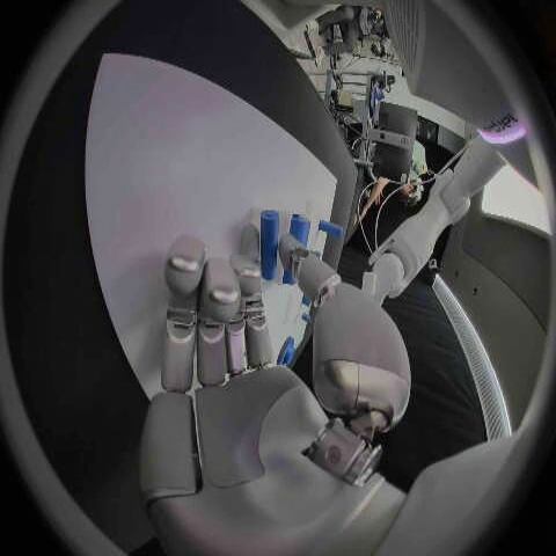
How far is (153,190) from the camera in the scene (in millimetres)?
61

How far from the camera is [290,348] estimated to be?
31.5 centimetres

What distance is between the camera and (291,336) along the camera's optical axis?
335 mm

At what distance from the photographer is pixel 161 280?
79 mm

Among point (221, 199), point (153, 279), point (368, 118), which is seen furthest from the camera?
point (368, 118)

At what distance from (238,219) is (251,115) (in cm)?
6.8

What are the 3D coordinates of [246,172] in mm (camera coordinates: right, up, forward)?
(-21, 65, 108)

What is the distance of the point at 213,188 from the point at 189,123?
37 mm

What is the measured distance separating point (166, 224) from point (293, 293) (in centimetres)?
21.6

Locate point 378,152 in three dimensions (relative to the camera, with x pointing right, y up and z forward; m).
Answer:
(0.820, 0.787, 0.915)

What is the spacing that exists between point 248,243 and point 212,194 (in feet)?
0.156

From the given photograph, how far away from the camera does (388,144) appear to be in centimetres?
79.4

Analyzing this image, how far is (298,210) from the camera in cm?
19.1

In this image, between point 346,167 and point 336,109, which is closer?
point 346,167

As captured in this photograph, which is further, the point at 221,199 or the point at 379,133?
the point at 379,133

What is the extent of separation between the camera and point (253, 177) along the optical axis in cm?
11.6

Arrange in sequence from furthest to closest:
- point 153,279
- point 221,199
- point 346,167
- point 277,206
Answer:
1. point 346,167
2. point 277,206
3. point 221,199
4. point 153,279

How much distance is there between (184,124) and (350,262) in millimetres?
2435

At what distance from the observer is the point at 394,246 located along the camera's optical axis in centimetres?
33.2

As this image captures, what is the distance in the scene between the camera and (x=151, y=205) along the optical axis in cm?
6.2

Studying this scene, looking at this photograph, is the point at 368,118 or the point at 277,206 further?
the point at 368,118

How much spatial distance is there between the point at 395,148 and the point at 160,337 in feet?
4.779

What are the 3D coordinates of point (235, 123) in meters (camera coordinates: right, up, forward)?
(-0.027, 0.086, 0.086)
